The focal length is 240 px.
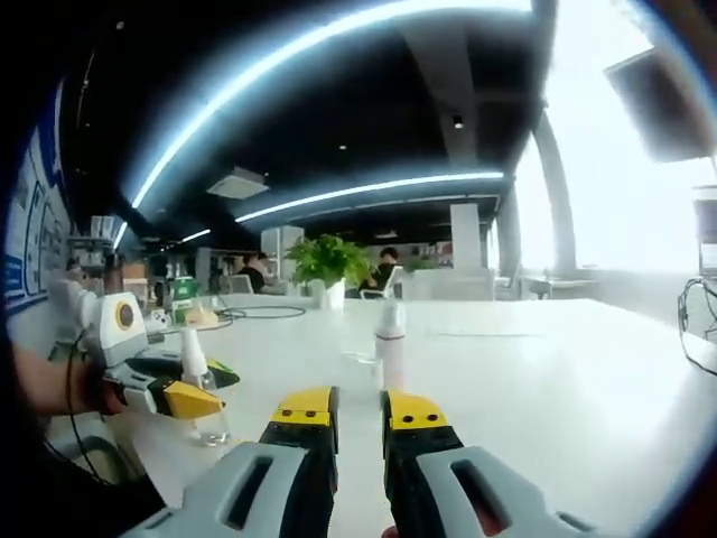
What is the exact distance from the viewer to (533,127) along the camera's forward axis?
2.039 meters

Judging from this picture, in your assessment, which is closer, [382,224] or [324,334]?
[324,334]

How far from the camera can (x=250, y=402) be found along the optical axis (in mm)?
234

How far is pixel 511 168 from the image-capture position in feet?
11.202

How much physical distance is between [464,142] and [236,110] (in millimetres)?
2954

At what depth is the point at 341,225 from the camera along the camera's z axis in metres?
5.655

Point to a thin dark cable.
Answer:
(68,381)

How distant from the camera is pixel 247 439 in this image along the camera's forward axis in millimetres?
163

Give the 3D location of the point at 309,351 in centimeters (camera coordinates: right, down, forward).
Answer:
(-11.8, 15.1, 45.4)

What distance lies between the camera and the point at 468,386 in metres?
0.275

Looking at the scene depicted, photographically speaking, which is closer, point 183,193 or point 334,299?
point 334,299

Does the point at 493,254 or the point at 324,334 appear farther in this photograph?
the point at 493,254

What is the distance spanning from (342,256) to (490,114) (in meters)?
2.877

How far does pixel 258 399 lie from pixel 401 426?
0.821 ft

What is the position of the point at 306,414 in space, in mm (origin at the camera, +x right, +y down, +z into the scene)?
(-23, 52, 77)

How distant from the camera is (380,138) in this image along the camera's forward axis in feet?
9.320

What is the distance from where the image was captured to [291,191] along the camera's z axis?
4154 millimetres

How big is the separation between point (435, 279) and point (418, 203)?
165.26 inches
